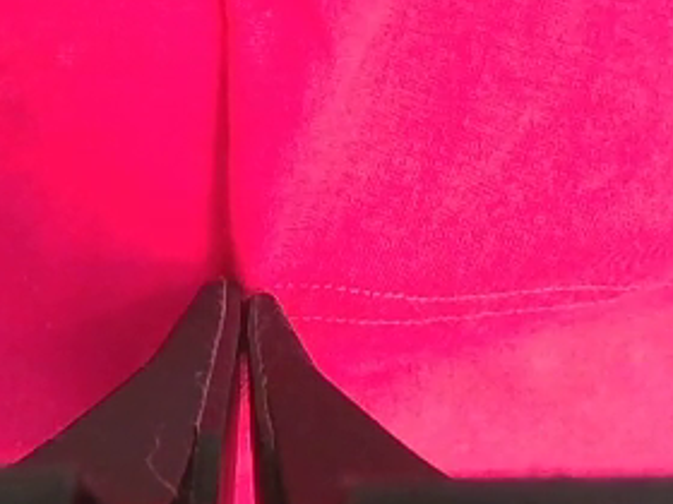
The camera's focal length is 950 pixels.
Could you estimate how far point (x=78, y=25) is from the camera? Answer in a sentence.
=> The depth of point (x=78, y=25) is 125 millimeters.
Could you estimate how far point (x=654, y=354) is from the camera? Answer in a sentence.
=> The depth of point (x=654, y=354) is 207 millimeters.
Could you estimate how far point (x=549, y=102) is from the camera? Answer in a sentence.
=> The depth of point (x=549, y=102) is 155 millimeters.
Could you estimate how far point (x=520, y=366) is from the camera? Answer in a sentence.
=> The depth of point (x=520, y=366) is 192 millimeters.
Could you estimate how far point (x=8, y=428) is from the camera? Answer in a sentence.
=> The depth of point (x=8, y=428) is 148 millimeters.
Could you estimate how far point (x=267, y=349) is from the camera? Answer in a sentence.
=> The depth of point (x=267, y=349) is 115 millimeters.
